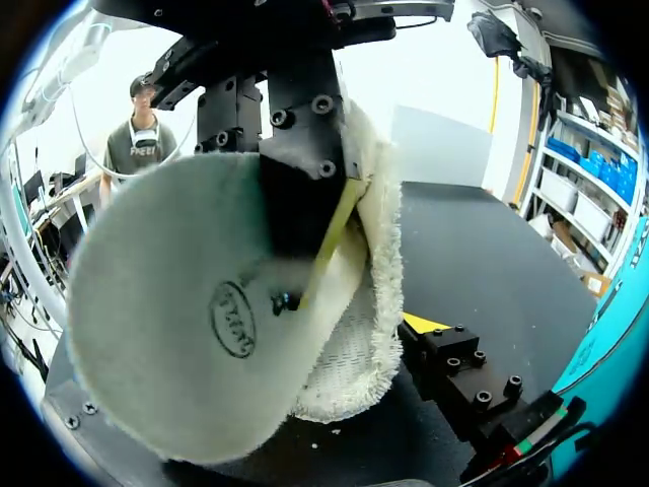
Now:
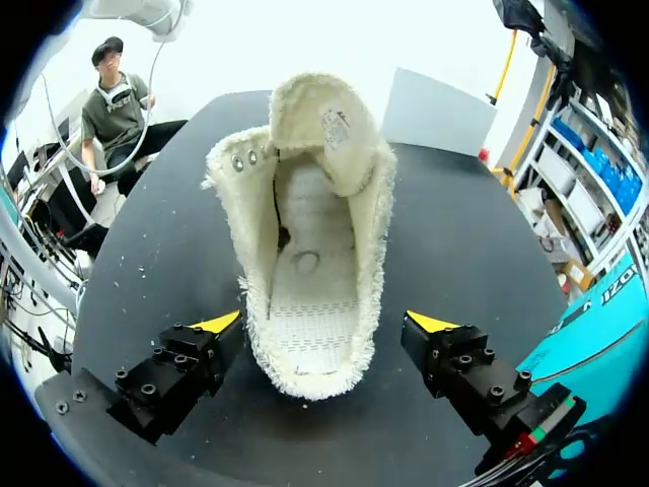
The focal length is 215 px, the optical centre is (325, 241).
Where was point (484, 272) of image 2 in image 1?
[509, 284]
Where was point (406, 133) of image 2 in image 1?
[411, 171]
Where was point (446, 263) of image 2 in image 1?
[470, 280]
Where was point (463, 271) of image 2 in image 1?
[489, 285]
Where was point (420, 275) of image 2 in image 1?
[444, 293]
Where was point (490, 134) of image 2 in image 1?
[491, 172]
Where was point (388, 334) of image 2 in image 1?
hidden
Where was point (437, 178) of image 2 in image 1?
[447, 207]
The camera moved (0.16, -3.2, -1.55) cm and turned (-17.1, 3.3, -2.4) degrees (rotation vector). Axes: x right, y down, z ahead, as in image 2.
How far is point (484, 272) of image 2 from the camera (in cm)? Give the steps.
Same point in image 1: (509, 284)
Lens distortion: too large to triangulate
Estimated depth ≈ 19.0 cm
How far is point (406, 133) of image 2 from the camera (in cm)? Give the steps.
Same point in image 1: (411, 171)
Lens distortion: too large to triangulate
Estimated depth ≈ 33.2 cm
